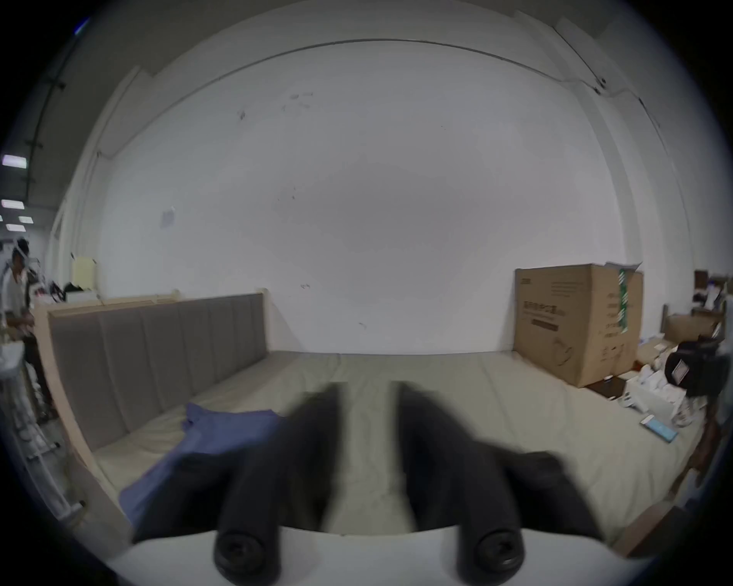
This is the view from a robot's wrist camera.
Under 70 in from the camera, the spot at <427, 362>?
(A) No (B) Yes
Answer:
B
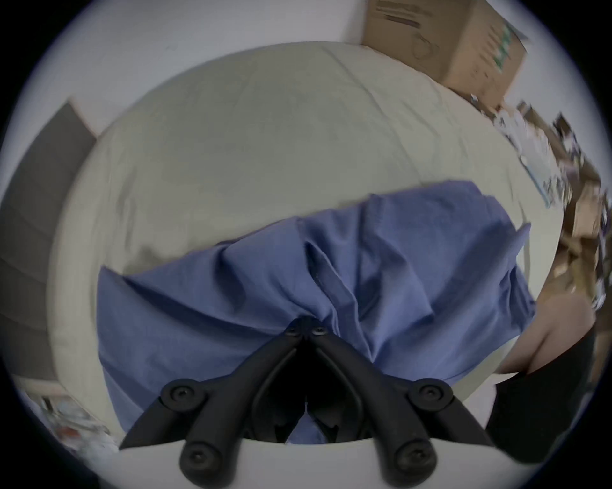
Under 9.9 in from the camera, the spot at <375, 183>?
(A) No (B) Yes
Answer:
B
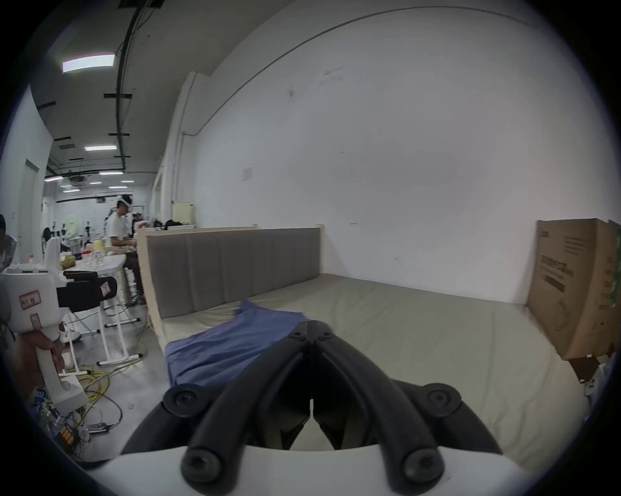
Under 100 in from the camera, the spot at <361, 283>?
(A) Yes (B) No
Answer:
A
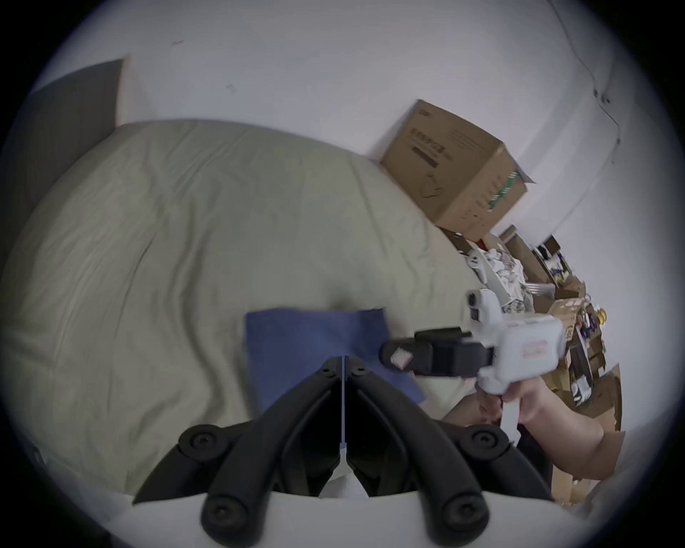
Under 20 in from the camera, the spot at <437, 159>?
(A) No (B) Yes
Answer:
A
